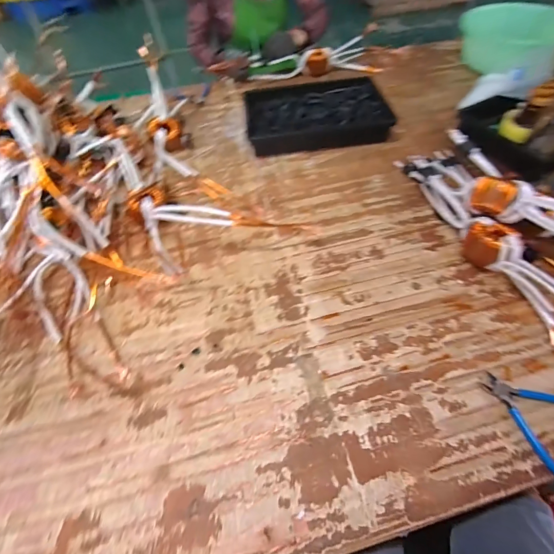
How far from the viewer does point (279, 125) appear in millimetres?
856

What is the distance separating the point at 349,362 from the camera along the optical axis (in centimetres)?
50.2

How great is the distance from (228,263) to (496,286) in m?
0.484

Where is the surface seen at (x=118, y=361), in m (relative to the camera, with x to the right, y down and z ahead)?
(-0.251, 0.132, 0.535)

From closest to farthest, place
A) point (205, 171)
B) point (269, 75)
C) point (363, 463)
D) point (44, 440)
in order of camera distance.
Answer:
point (363, 463) < point (44, 440) < point (205, 171) < point (269, 75)

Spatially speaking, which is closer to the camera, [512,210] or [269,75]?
[512,210]

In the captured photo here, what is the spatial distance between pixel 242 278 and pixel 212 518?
346 millimetres

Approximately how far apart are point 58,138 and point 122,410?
0.626 metres

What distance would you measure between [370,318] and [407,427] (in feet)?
0.537

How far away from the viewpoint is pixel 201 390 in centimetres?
50.1

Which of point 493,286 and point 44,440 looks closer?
point 44,440

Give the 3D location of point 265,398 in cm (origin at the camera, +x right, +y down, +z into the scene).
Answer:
(-1.7, 17.4, 48.5)

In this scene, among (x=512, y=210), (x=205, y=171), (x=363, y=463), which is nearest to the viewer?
(x=363, y=463)

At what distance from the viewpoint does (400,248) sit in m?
0.622

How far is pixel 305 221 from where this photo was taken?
0.681m

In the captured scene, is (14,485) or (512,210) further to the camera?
(512,210)

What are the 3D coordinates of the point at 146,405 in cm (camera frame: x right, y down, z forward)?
(-18.9, 18.5, 49.3)

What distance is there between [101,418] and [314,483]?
1.018 ft

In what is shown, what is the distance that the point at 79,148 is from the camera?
734 millimetres

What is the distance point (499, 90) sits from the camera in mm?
808

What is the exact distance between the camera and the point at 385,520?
0.397 m

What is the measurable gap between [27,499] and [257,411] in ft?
0.990

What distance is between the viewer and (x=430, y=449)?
432 mm
